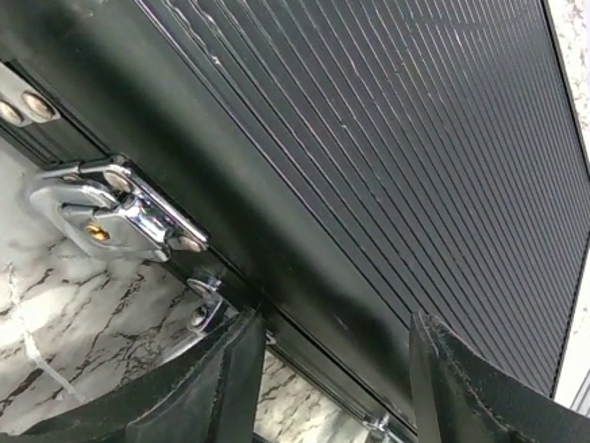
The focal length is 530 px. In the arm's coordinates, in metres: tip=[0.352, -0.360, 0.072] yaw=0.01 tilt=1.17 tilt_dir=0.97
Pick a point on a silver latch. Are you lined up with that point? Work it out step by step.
Silver latch: pixel (100, 204)
Going straight down, the gripper lands at: (334, 326)
Error right in the picture: about -0.057 m
Error up in the picture: about 0.032 m
Picture right, in the arm's axes = (cos(yaw), sin(yaw)) = (cos(0.01), sin(0.01)) = (1.000, 0.010)
Picture up, in the arm's axes = (-sin(yaw), cos(yaw)) = (-0.010, 1.000)
Move = error right * picture right + error up * picture up = -0.057 * (1.000, 0.010) + 0.032 * (-0.010, 1.000) = (-0.057, 0.031) m
Target = tip + move = (0.352, -0.360) + (-0.057, 0.031) = (0.295, -0.329) m
Distance to move = sqrt((-0.057)^2 + 0.031^2) = 0.065 m
Lined up (within 0.02 m)? 0.065 >= 0.02, so no
